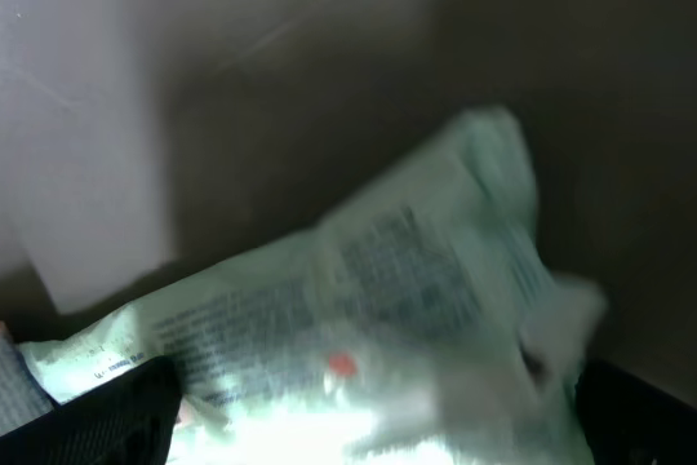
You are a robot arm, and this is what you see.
How far must the arm move sideways so the gripper is aligned with the pale packet at (383, 289)? Reply in plain English.
That's 0.3 centimetres right.
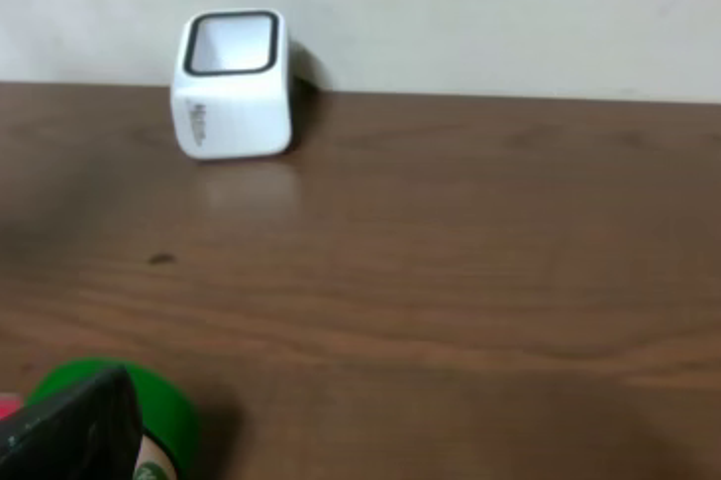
How far must the arm move sideways so the gripper is aligned with the scanner at (238, 84)? Reply in plain English.
That's 16.4 centimetres left.
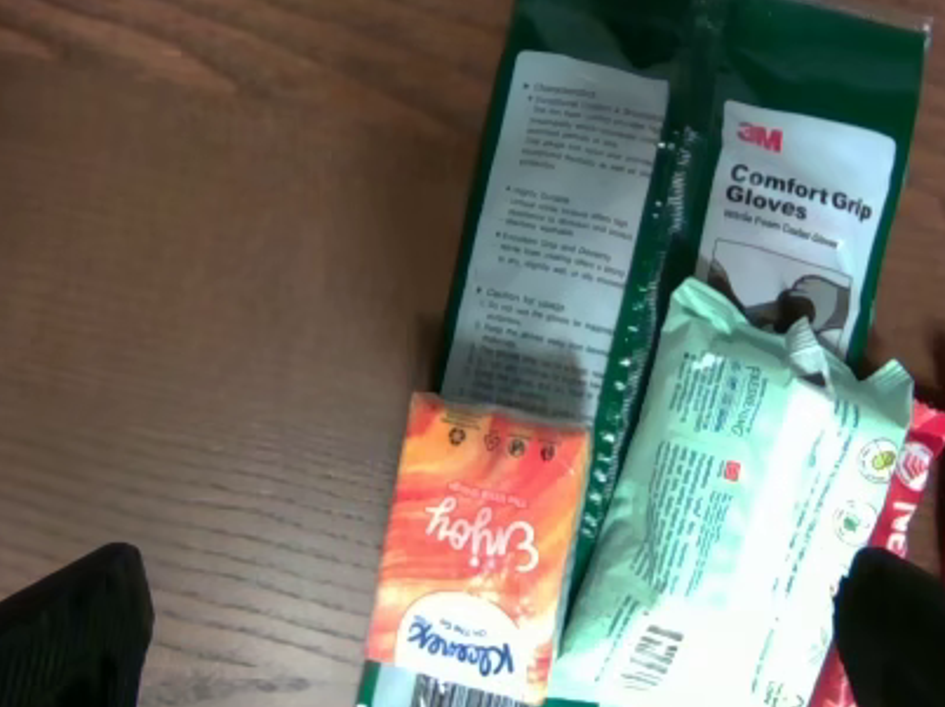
How far must the arm move sideways so the gripper is aligned with the pale green wipes packet at (729, 482)? Reply in plain English.
That's 6.8 centimetres right.
